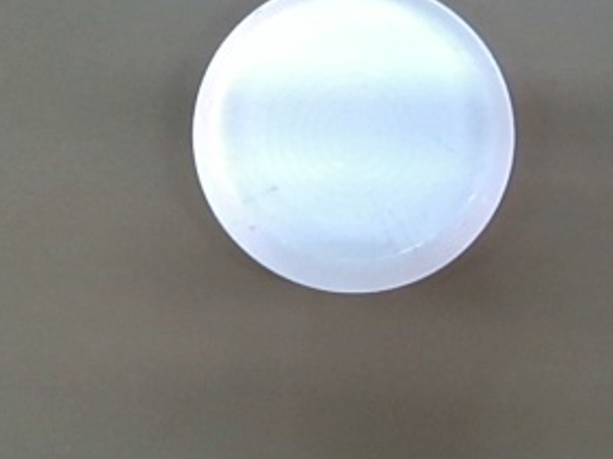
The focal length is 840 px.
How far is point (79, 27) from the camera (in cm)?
49.2
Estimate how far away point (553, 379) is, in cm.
53.2
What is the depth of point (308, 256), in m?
0.512
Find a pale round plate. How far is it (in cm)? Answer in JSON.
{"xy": [354, 128], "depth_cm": 49.1}
